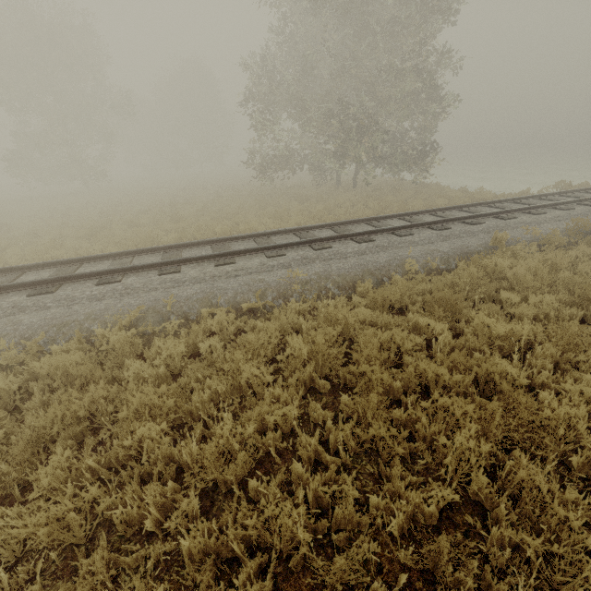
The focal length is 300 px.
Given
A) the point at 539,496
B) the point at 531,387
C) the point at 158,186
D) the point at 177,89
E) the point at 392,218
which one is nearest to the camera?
the point at 539,496

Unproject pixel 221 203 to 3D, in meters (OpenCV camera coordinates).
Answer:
(-4.56, -5.64, 18.14)

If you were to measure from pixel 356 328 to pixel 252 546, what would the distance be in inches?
139

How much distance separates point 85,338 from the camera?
18.7 ft

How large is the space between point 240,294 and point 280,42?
17098 millimetres

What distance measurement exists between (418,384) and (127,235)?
14.0m

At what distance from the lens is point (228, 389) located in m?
4.42

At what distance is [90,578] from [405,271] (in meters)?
7.40

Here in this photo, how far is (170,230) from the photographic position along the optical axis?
13.6 meters

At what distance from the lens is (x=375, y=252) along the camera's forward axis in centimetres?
838

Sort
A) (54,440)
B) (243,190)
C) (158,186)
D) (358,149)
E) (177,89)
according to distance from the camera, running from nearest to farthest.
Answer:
(54,440)
(358,149)
(243,190)
(158,186)
(177,89)

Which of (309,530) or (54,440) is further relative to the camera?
(54,440)

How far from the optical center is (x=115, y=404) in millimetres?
4148

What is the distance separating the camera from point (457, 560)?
2.38 metres

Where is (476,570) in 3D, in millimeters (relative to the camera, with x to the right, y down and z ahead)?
(1421, 2163, 2326)

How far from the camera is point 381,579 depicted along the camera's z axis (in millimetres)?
2537

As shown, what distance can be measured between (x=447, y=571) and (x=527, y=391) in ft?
9.74

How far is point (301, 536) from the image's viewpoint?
248 cm

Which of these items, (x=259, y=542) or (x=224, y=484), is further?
(x=224, y=484)

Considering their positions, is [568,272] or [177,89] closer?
[568,272]

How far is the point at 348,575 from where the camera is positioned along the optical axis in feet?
8.44
